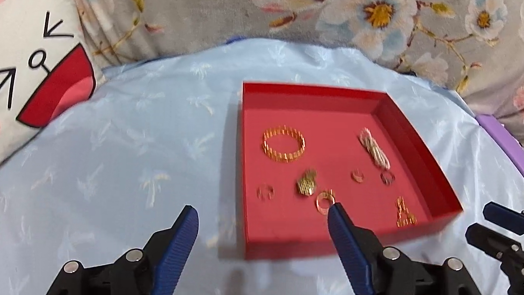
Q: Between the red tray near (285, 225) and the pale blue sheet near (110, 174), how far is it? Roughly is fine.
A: The distance is about 216 mm.
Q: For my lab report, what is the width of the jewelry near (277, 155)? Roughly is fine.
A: Approximately 57 mm.
